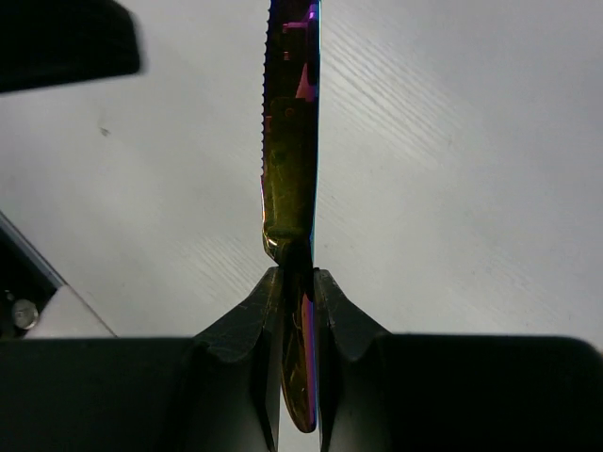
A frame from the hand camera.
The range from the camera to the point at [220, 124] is 12.4 in.
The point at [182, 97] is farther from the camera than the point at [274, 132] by 8.0 in.
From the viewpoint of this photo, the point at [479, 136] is 10.6 in away.
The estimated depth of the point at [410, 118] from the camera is 11.0 in.
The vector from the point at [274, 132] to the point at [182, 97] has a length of 9.4 in.
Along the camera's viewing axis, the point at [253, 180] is 12.2 in out.
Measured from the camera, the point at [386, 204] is 11.2 in away.
